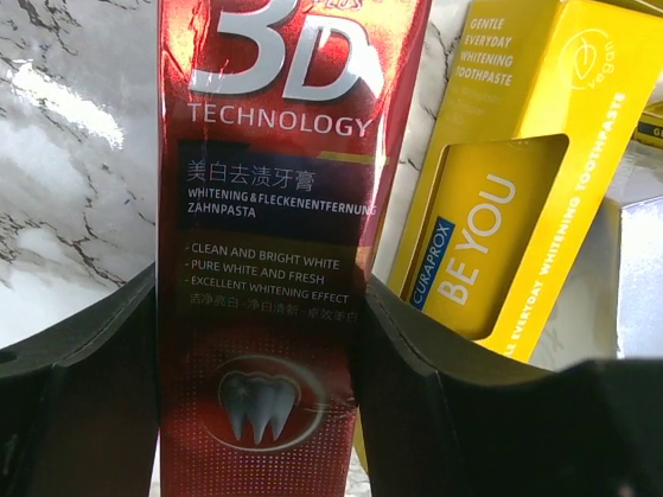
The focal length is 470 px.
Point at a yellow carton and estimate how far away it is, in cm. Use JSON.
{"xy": [556, 70], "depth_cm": 10.7}
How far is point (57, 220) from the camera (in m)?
0.144
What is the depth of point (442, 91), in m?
0.144
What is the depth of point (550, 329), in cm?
15.9
